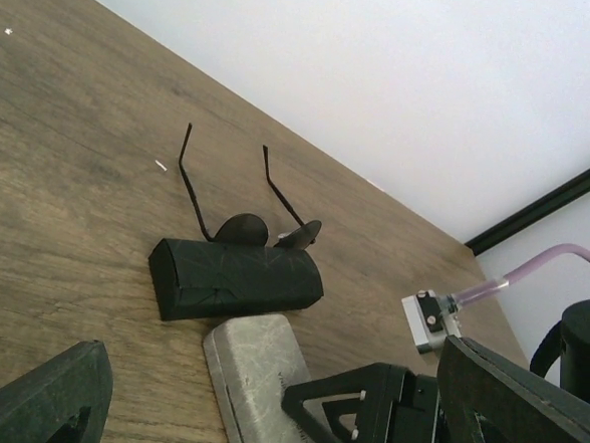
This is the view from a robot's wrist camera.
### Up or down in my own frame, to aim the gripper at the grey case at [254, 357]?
down

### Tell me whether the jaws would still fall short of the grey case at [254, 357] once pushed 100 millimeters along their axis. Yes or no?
yes

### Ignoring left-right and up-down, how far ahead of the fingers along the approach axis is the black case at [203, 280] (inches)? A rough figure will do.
about 7 inches

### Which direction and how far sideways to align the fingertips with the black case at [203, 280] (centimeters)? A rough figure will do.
left 5 centimeters

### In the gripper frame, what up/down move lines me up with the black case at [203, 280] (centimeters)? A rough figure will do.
down 9 centimeters

